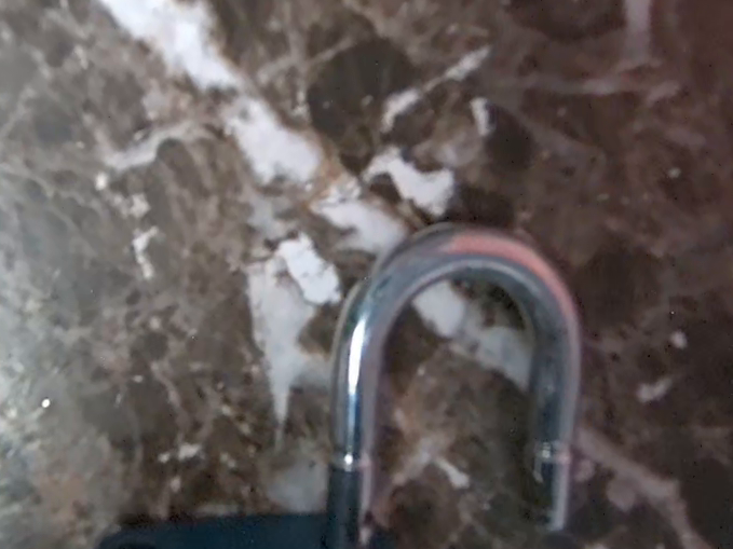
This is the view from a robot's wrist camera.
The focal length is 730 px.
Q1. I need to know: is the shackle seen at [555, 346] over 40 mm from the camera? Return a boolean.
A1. True

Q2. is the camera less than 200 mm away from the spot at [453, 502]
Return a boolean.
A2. True

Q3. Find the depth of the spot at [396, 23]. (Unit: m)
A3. Approximately 0.09 m.

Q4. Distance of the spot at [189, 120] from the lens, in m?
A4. Maybe 0.08 m.

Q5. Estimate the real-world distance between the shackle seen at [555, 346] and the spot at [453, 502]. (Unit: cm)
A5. ~2 cm

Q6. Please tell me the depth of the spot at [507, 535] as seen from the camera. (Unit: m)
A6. Approximately 0.10 m.

